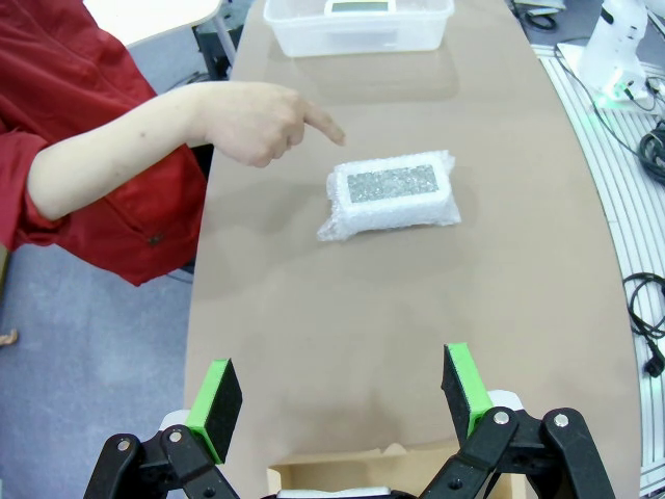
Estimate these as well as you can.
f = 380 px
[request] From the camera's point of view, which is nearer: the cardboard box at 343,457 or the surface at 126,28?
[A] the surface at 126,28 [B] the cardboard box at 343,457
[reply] [B] the cardboard box at 343,457
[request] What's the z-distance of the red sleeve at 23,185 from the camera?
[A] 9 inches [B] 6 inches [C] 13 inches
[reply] [C] 13 inches
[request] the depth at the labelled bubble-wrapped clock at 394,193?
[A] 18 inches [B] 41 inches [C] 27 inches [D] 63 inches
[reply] [A] 18 inches
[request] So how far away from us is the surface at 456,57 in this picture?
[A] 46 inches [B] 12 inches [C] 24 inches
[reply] [C] 24 inches
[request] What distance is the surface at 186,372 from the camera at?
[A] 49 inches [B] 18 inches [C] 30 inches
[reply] [B] 18 inches
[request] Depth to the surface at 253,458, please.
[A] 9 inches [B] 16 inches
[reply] [B] 16 inches
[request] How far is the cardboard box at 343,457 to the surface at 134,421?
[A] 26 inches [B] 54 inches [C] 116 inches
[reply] [B] 54 inches
